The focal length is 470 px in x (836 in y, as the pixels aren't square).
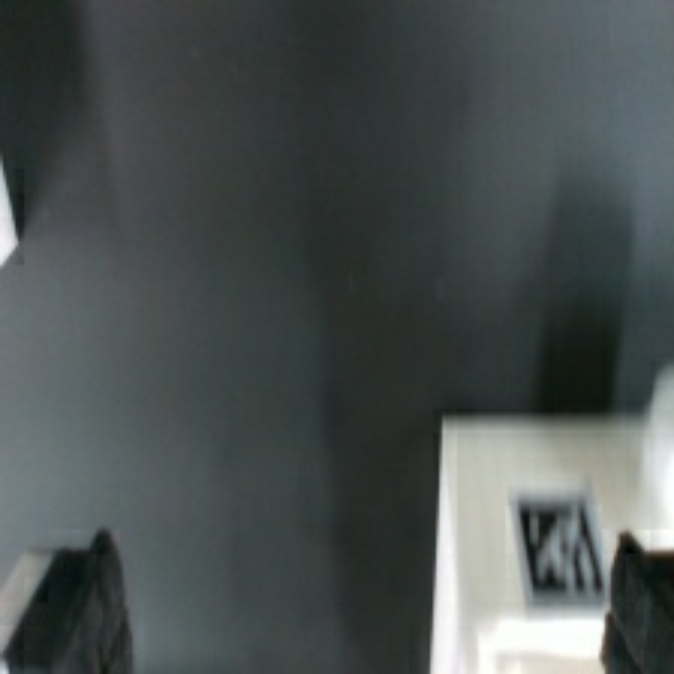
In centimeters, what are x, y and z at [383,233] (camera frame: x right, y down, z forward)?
(1.3, -1.7, 14.4)

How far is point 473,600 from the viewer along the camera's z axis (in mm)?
129

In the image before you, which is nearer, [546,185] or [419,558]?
[546,185]

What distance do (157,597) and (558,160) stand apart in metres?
0.18

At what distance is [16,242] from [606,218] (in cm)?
18.1

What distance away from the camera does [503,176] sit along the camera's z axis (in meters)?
0.14

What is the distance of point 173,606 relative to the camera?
0.21 meters

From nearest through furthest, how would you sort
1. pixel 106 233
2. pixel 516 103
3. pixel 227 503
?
pixel 516 103
pixel 106 233
pixel 227 503

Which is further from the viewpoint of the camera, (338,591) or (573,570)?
(338,591)

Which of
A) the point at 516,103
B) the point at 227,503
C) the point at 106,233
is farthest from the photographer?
the point at 227,503

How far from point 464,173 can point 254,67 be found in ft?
0.20

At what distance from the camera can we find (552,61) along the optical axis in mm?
125

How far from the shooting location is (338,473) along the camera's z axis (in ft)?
0.58

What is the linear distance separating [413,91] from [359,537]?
101mm

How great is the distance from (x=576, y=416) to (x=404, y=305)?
6.3cm

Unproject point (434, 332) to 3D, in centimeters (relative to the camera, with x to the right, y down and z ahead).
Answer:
(3.0, 0.0, 15.3)

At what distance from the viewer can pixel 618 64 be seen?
124mm

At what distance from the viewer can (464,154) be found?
0.13 metres

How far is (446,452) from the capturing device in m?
0.16

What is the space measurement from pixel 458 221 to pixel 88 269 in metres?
0.12

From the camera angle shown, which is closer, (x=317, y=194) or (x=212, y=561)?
(x=317, y=194)

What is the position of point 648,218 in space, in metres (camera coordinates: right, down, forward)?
(0.087, -0.018, 0.136)

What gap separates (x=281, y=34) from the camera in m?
0.13
